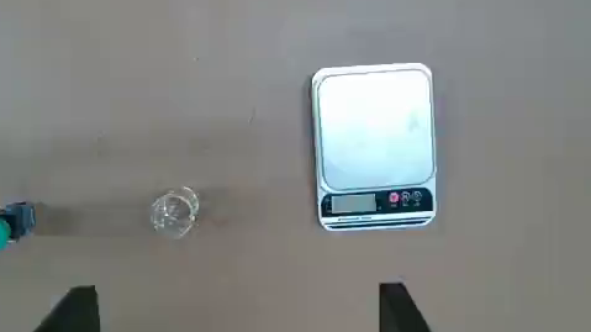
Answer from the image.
Please work out how wide the cup at (173, 211) is. Round it. -> 0.06 m
Depth of the cup at (173, 211) from the viewer? Round it. -> 0.61 m
